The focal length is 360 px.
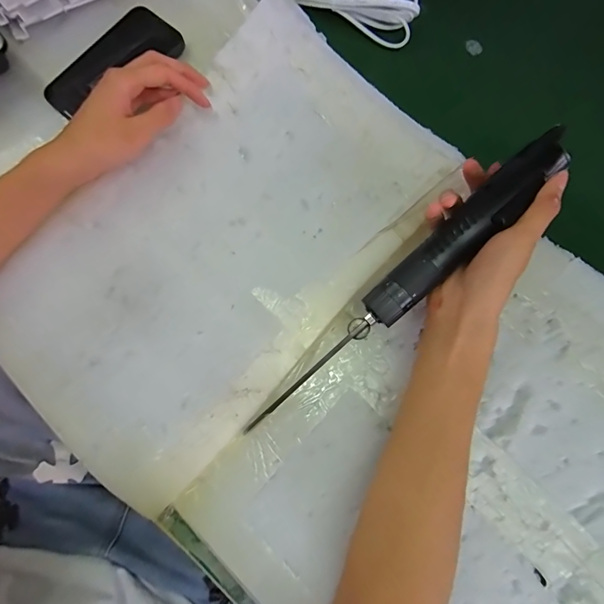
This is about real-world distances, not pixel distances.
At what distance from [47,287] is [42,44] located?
0.30 metres

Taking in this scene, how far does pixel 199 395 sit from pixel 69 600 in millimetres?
265

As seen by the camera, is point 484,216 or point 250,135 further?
point 250,135

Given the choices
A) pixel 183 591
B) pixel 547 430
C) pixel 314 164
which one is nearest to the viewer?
pixel 547 430

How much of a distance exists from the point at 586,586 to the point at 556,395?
6.17 inches

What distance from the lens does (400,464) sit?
0.914 feet

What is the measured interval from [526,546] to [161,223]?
1.458 ft

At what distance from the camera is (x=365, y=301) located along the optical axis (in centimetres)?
31.6

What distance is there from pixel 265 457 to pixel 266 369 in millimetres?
77

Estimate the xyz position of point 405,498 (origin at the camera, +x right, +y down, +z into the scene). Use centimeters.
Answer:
(7.5, 14.2, 26.2)

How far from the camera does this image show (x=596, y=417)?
32.8 centimetres

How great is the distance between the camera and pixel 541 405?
33.2cm

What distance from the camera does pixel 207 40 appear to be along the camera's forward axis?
1.401ft

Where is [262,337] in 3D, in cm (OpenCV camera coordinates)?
(-3.7, 3.3, 33.5)

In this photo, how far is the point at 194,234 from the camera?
364 mm

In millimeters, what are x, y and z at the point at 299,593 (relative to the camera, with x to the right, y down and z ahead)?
(-2, 244, 304)

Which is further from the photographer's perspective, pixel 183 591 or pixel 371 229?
pixel 183 591

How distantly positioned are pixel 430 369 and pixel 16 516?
0.51 m

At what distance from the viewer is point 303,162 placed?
388 mm

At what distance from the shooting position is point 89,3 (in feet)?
1.38

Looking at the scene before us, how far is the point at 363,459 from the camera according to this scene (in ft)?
1.06

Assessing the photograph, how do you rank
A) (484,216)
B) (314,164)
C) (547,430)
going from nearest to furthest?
(484,216) → (547,430) → (314,164)

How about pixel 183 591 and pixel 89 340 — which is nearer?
pixel 89 340
